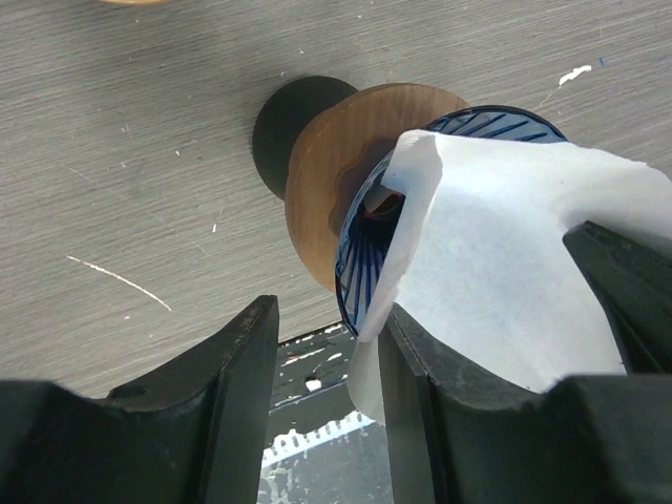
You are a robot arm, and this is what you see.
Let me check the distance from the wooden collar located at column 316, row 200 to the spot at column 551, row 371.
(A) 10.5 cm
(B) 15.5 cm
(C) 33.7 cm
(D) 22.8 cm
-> A
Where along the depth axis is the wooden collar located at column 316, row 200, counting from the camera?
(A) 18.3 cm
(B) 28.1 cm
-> A
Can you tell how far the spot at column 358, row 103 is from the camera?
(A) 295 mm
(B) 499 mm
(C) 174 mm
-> C
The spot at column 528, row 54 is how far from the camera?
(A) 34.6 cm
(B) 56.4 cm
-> A
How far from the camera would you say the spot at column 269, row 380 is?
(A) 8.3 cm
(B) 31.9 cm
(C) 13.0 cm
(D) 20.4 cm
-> C
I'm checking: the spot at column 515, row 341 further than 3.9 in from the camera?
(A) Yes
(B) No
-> A
